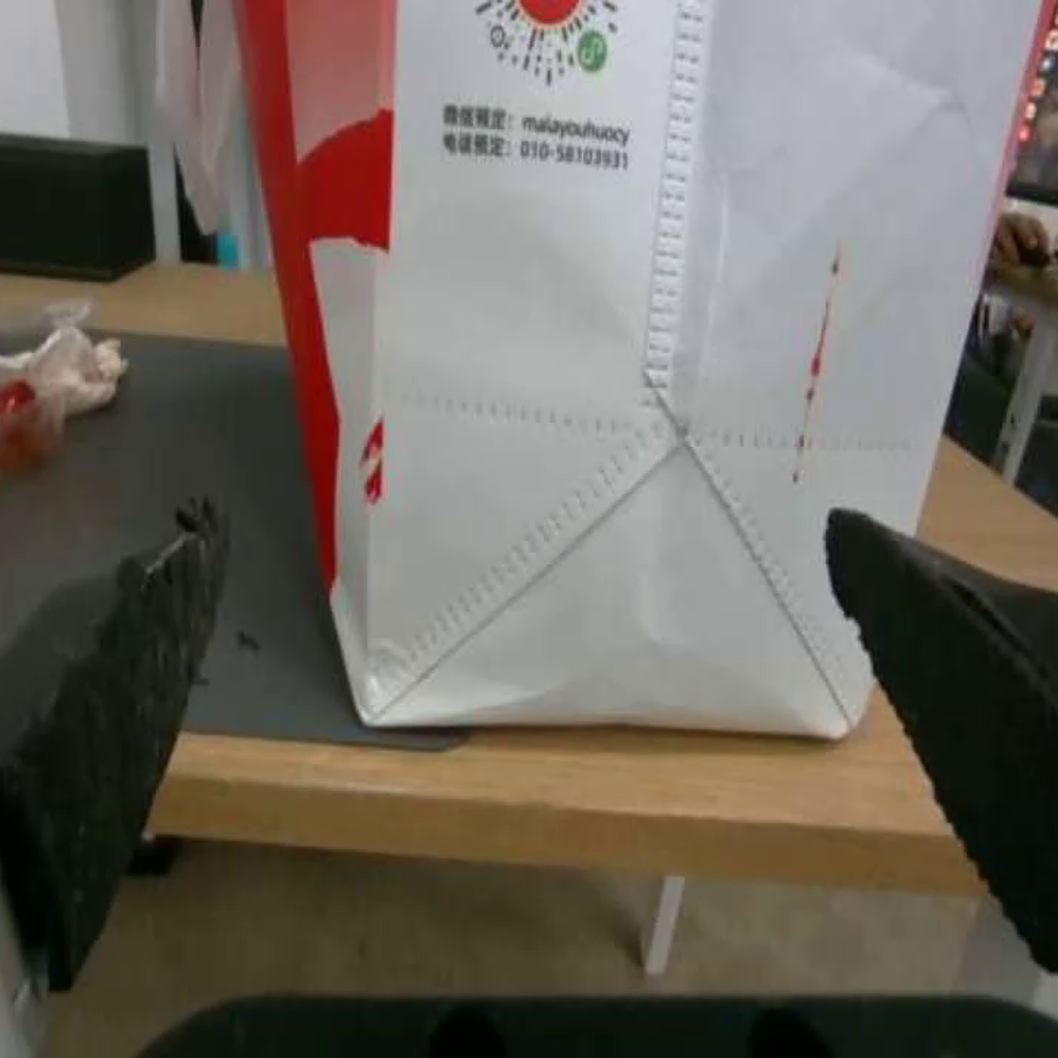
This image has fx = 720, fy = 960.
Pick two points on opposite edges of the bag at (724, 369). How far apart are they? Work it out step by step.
Physical size: about 23.9 cm
Edge pixels: (293, 369), (957, 369)
Size in the image = 957 - 293 = 664 px
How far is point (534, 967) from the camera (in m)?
1.113
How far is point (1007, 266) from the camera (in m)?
1.284
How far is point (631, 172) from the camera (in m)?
0.221
